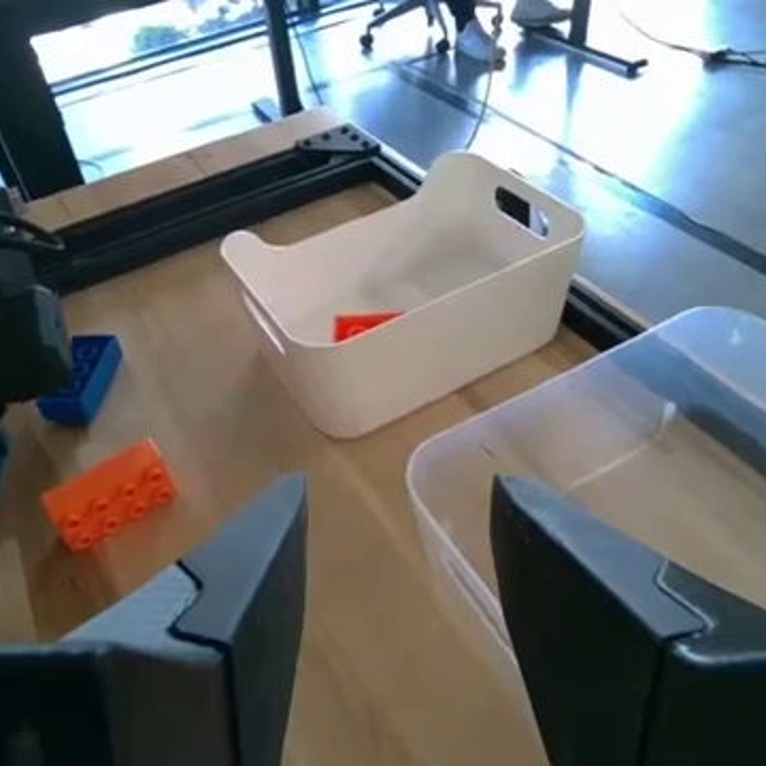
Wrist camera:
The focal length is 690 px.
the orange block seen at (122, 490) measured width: 3.7 centimeters
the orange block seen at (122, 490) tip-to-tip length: 6.3 centimeters
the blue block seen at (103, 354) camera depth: 46.2 centimeters
